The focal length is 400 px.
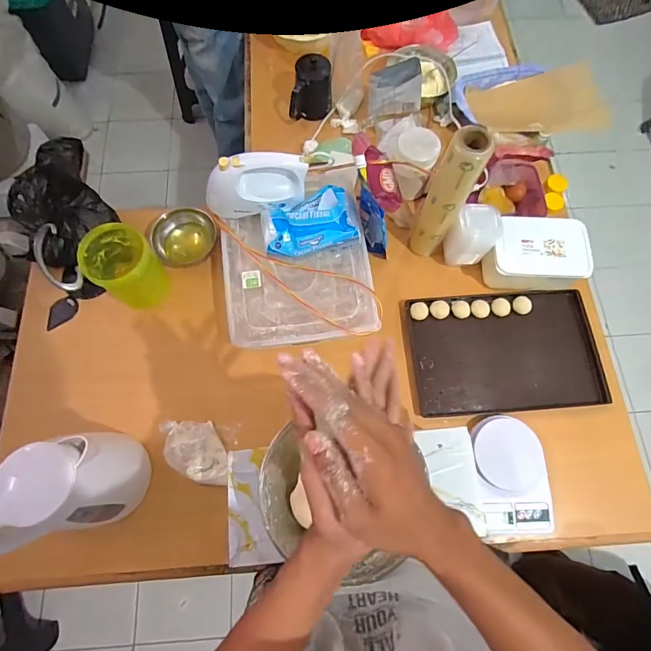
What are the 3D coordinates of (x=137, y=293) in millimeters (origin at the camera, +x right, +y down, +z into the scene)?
(-348, -60, 746)

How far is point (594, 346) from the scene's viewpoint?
810mm

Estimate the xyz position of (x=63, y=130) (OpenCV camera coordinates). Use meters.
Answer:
(-1.093, -0.813, 1.678)

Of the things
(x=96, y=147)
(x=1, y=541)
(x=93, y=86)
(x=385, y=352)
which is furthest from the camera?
(x=93, y=86)

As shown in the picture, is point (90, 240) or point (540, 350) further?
point (540, 350)

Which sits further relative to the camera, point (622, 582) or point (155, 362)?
point (622, 582)

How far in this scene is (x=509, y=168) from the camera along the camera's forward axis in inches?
35.29

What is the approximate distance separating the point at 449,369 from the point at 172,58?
5.397 ft

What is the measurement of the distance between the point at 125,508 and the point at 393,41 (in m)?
1.222

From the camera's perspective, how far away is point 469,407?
0.779m

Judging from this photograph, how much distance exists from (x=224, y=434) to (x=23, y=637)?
1.040 meters

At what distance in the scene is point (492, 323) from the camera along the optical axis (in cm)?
83.2

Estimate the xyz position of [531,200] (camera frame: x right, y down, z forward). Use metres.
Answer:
(0.456, -0.277, 0.891)

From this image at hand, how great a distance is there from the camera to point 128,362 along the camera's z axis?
768mm

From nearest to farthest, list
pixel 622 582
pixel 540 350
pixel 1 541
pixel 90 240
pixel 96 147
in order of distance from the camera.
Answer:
pixel 1 541 < pixel 90 240 < pixel 540 350 < pixel 622 582 < pixel 96 147

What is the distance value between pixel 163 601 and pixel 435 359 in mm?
1216

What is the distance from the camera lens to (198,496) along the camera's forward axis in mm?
746

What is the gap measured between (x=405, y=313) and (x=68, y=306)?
2.281ft

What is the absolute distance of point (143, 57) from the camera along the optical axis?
81.99 inches

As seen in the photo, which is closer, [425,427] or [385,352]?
[385,352]

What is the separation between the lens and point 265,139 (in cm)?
97.0

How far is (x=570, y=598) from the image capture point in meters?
1.145

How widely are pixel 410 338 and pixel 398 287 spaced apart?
11.6 cm
